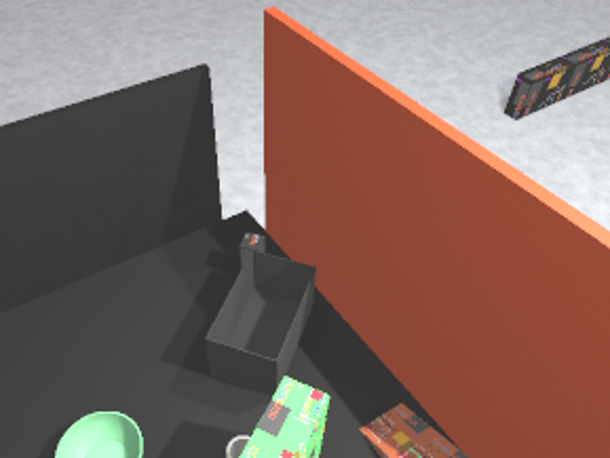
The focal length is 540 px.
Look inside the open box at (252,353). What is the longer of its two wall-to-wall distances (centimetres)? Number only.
19.3
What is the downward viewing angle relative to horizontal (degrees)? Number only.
44
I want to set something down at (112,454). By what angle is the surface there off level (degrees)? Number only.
2
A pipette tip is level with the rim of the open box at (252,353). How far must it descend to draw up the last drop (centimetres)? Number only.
10.5
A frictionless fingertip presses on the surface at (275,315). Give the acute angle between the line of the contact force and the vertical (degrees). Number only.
0
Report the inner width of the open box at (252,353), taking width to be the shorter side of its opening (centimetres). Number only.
11.2
